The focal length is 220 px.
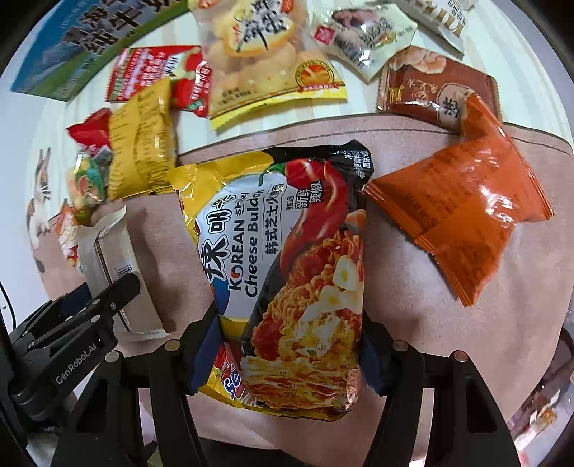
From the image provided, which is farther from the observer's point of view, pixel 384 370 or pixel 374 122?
pixel 374 122

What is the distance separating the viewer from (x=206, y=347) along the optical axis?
0.265ft

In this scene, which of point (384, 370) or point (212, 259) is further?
point (212, 259)

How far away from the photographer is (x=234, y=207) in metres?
0.10

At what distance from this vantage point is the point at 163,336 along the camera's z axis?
0.532 feet

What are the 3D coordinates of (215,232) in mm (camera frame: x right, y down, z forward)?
(-32, -4, 98)

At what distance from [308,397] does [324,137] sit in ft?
0.48

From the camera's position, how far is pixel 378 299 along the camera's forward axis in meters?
0.12

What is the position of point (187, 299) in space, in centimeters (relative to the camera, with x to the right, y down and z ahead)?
(-7.7, 4.6, 15.9)

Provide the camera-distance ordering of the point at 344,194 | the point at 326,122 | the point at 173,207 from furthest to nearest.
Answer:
the point at 173,207 → the point at 326,122 → the point at 344,194

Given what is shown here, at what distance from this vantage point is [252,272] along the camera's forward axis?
0.10m

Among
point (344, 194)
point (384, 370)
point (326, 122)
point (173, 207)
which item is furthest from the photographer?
point (173, 207)

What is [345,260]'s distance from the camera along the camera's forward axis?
8.7 centimetres

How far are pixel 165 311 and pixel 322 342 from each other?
0.15 metres

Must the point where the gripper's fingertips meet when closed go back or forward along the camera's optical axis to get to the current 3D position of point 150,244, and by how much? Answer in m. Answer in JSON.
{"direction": "forward", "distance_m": 0.033}

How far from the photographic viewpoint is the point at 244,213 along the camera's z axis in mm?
97

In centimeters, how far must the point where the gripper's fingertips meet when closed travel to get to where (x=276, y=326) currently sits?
3.5

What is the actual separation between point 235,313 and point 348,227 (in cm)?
6.3

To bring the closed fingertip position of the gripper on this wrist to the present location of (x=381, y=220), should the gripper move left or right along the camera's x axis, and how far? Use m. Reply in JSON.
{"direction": "right", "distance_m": 0.053}

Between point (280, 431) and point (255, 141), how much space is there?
0.24 m

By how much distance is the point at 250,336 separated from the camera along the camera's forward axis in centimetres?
9.6

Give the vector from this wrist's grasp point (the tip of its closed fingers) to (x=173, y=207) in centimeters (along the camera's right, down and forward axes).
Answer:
(-8.4, -6.2, 2.0)

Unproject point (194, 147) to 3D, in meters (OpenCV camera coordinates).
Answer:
(-0.065, -0.067, 0.140)

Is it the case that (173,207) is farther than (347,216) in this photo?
Yes

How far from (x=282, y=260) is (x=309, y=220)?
0.79 inches

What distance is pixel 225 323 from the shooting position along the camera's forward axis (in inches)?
3.85

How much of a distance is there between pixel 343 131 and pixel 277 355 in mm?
124
